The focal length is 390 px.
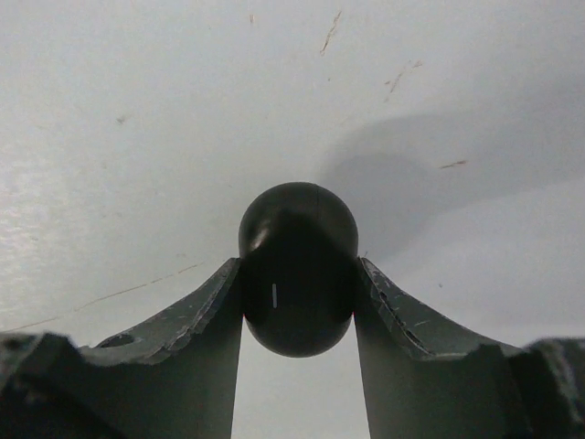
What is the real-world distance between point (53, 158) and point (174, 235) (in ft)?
0.180

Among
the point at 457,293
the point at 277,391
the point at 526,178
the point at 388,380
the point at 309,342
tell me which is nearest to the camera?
the point at 388,380

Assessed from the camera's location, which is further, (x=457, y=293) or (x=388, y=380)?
(x=457, y=293)

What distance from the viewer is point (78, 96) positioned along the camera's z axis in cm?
14.7

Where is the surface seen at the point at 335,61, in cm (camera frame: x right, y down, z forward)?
(1.5, -5.7, 14.1)

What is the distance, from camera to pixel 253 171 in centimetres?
15.6

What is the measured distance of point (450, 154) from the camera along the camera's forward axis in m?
0.153

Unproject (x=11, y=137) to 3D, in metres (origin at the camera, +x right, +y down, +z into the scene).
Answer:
(-0.108, -0.032, 0.153)

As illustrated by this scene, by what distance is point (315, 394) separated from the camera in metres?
0.201

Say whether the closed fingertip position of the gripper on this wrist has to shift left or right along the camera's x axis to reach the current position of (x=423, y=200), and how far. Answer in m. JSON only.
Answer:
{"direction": "right", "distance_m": 0.051}

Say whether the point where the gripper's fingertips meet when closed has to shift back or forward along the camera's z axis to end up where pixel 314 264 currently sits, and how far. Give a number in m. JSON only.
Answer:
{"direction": "back", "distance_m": 0.024}

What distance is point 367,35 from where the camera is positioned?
0.137 meters

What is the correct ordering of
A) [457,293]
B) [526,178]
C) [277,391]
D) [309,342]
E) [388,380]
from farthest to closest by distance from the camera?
[277,391] → [457,293] → [526,178] → [309,342] → [388,380]

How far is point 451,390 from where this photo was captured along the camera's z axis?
53 mm

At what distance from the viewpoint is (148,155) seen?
15.4 centimetres

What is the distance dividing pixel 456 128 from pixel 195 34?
0.102 meters

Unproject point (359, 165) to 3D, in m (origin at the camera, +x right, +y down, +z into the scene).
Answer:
(0.027, -0.021, 0.155)

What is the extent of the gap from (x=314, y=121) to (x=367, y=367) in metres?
0.088

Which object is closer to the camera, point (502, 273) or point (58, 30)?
point (58, 30)

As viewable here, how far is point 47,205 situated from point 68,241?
0.69 inches

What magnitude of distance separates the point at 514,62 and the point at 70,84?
162 millimetres

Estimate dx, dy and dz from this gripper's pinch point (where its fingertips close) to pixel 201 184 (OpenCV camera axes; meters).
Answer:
(-0.039, -0.032, 0.009)

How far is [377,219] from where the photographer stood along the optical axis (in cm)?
16.3

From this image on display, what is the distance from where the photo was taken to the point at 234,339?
0.119 metres

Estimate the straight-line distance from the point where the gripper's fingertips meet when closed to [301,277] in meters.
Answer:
0.023

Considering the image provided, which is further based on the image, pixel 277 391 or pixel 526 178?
pixel 277 391

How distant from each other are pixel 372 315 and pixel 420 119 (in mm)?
80
